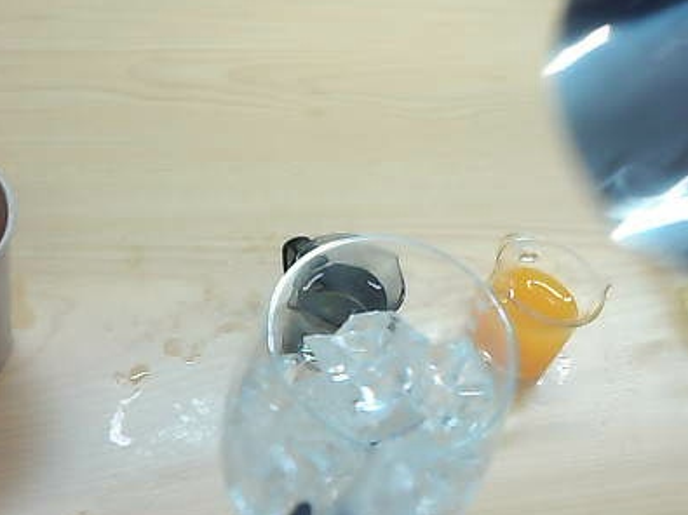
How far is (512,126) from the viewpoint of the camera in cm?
59.0

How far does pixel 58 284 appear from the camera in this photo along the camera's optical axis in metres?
0.428

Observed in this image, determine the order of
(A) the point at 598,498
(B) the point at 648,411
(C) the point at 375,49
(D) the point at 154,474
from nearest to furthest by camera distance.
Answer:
(D) the point at 154,474 → (A) the point at 598,498 → (B) the point at 648,411 → (C) the point at 375,49

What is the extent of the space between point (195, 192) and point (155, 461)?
17.3cm

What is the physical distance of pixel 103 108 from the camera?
517 millimetres

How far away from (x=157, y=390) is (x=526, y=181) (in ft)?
0.961

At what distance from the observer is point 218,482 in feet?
1.233

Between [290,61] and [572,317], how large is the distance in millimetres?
290

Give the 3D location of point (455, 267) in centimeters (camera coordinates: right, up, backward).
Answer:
(6.9, -0.6, -48.7)

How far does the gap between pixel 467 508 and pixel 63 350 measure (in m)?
0.214

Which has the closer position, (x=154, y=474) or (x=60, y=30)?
(x=154, y=474)

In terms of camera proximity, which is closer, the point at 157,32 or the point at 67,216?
the point at 67,216

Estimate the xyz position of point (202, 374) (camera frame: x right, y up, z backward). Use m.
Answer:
(-0.071, -0.059, -0.410)

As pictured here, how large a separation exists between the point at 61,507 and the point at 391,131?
32.1 centimetres

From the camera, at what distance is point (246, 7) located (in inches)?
24.32

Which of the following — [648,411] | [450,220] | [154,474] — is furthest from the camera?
[450,220]

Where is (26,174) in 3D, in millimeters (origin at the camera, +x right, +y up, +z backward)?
(-183, 48, -471)

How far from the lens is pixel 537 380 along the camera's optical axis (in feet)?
1.463

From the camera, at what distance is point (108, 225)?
459 millimetres

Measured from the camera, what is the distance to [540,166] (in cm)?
56.6

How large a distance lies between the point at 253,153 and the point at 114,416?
19.9cm

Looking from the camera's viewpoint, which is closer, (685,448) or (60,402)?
(60,402)

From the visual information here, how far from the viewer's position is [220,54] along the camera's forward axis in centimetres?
57.5
